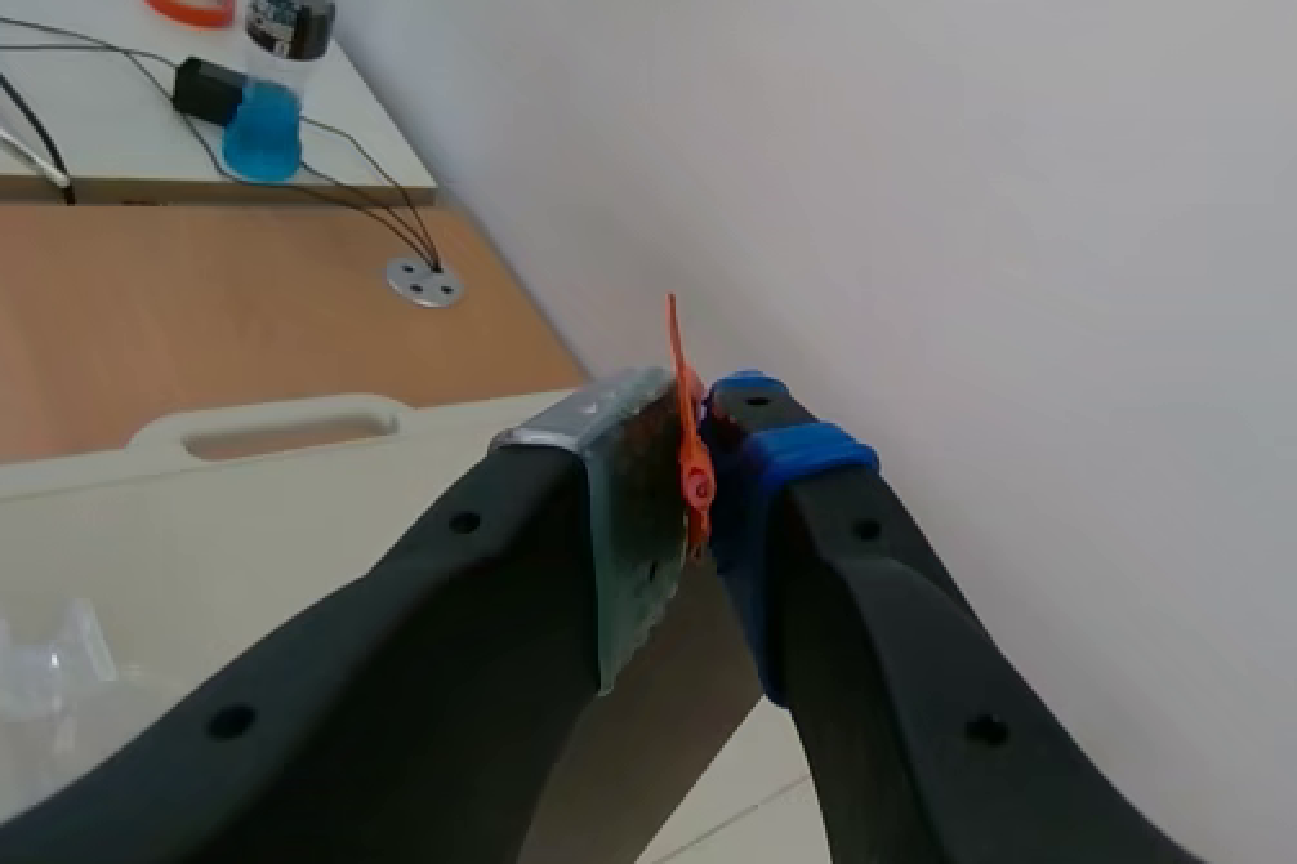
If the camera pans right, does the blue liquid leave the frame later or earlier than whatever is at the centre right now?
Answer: earlier
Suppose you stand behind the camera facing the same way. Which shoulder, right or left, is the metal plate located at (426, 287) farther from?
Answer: right
